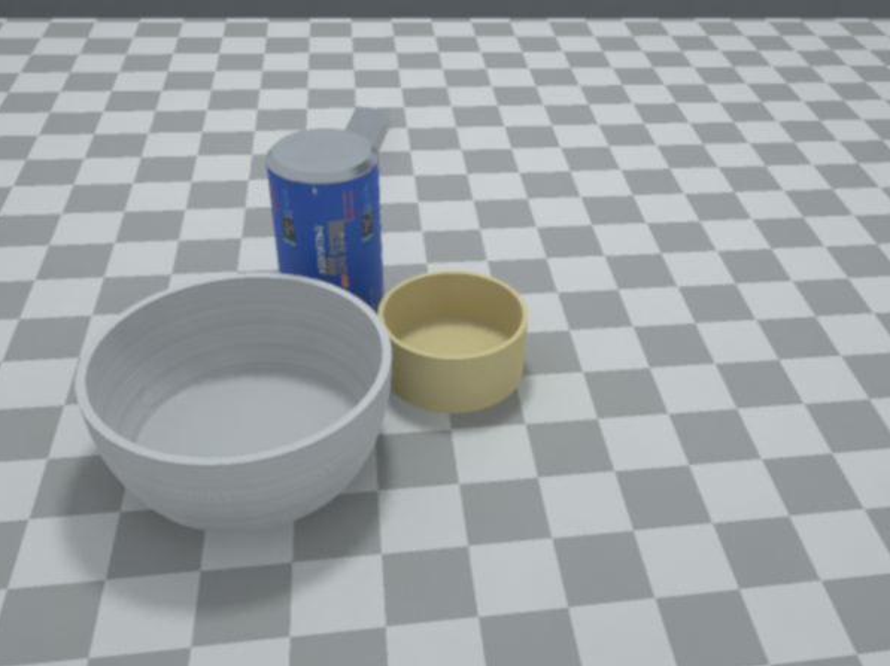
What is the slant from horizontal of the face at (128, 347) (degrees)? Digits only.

84

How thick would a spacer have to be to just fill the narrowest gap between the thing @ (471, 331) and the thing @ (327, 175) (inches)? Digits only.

0.7

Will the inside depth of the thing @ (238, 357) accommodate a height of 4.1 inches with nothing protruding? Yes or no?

no

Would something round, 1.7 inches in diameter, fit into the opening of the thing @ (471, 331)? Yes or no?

yes

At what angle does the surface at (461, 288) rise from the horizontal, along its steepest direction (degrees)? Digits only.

89

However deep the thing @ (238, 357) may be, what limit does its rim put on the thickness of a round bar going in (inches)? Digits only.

5.9

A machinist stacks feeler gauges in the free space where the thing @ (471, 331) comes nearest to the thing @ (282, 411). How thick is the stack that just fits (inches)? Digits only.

0.4

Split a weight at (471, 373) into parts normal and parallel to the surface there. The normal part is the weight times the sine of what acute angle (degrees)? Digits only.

2

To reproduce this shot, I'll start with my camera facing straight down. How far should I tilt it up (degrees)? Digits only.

53

